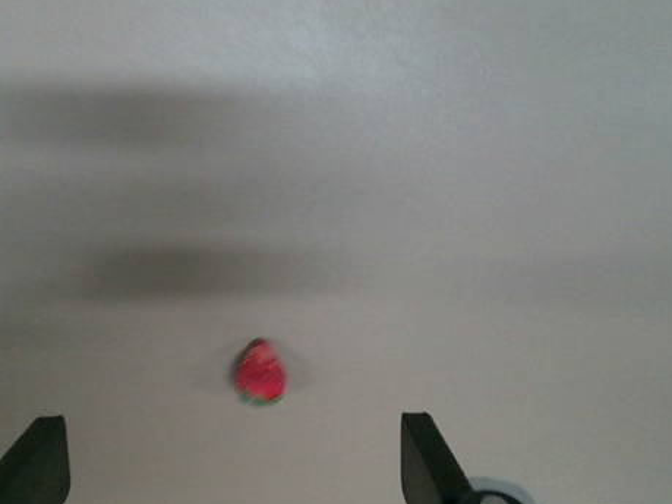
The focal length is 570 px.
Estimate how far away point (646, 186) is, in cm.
36.3
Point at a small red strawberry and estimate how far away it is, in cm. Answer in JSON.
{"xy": [258, 378], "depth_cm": 34.6}
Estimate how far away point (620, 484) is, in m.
0.416
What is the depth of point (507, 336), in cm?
37.9
